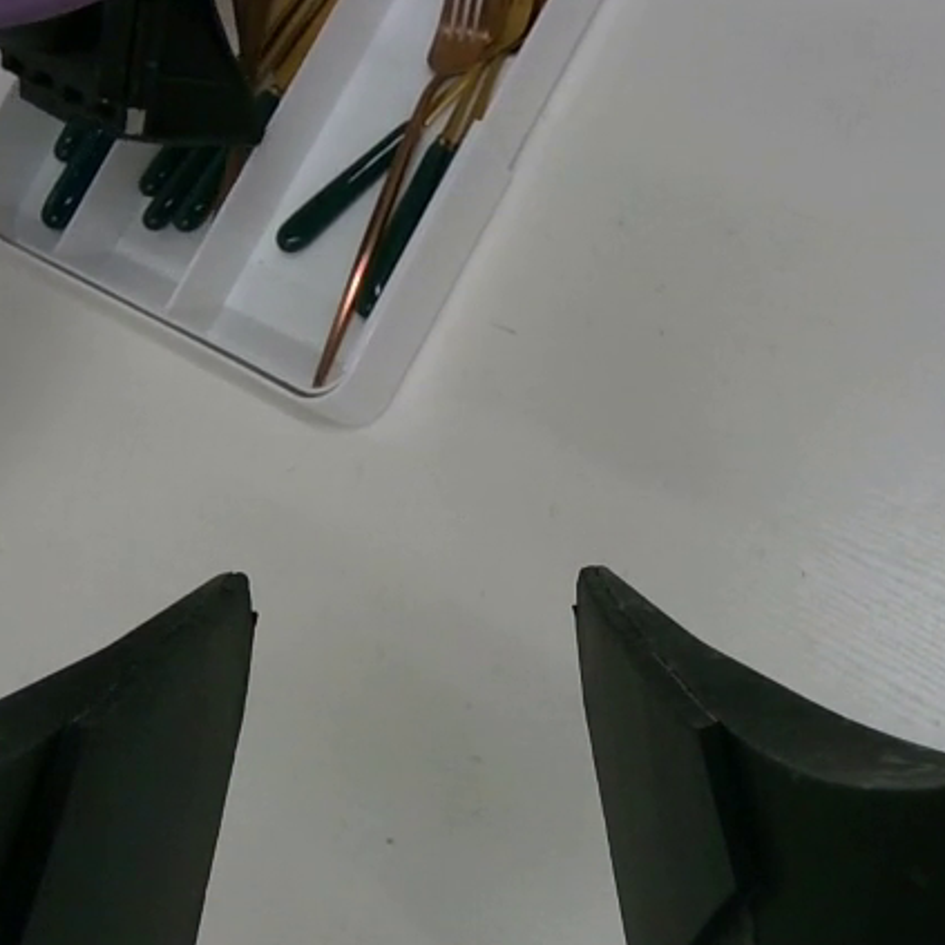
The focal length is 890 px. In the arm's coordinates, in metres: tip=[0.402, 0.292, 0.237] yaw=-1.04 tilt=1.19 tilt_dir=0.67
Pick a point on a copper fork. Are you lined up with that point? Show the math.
Copper fork: pixel (472, 12)
Spot straight below the gripper: (609, 671)
Gap right in the image ~ -0.039 m
Gap up in the image ~ 0.294 m
Image right, in the arm's axes = (cos(yaw), sin(yaw)) = (cos(-1.04), sin(-1.04)) = (0.506, -0.862)
Image up, in the arm's axes = (-sin(yaw), cos(yaw)) = (0.862, 0.506)
Move = gap right * image right + gap up * image up = -0.039 * (0.506, -0.862) + 0.294 * (0.862, 0.506) = (0.234, 0.182) m
Target = tip + move = (0.402, 0.292) + (0.234, 0.182) = (0.636, 0.474) m
Distance to move = sqrt(0.234**2 + 0.182**2) = 0.296 m
Lined up (within 0.02 m)? 0.296 >= 0.02, so no
